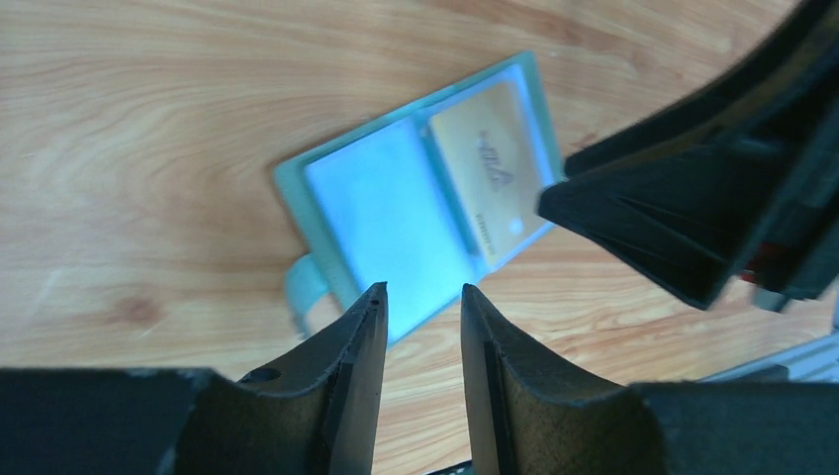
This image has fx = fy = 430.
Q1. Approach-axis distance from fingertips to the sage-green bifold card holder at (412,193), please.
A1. Around 2.7 inches to go.

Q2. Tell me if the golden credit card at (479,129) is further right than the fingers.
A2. yes

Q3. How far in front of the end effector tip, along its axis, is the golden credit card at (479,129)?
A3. Approx. 4.1 inches.

